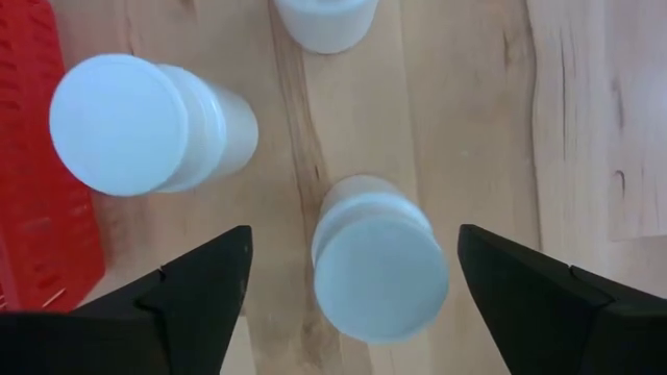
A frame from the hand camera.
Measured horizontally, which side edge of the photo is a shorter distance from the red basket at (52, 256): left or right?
Left
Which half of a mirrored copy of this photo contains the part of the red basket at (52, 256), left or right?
Right
